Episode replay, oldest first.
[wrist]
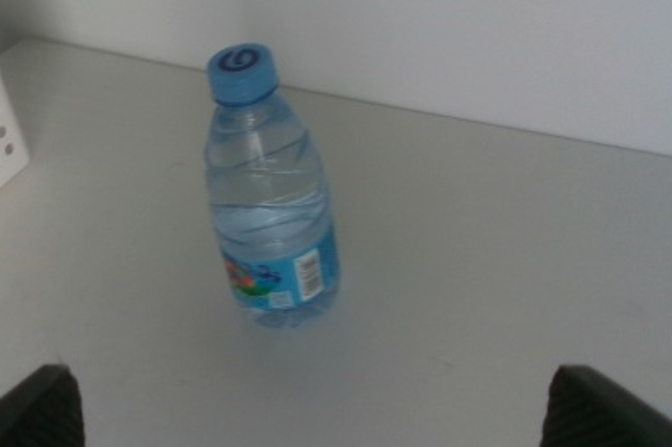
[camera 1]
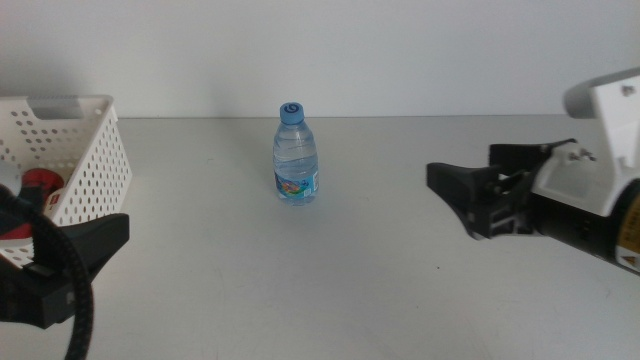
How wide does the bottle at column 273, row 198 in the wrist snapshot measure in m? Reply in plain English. It measures about 0.061 meters.
